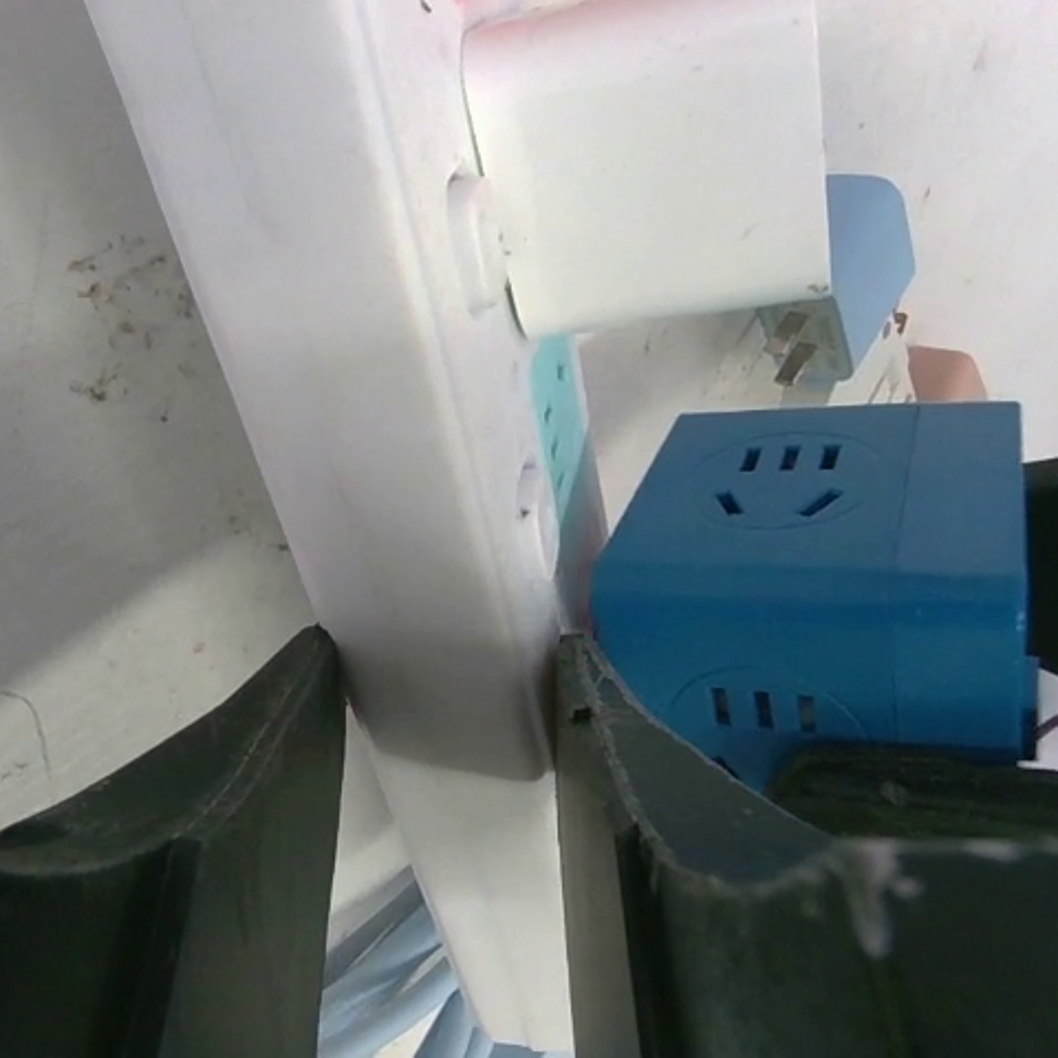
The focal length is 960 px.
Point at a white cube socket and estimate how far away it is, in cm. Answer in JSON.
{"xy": [646, 115], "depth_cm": 10.5}
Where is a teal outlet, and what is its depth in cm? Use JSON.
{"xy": [554, 358], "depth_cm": 13.4}
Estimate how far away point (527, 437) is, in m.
0.12
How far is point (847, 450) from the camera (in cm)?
15.7
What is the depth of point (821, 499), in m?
0.15
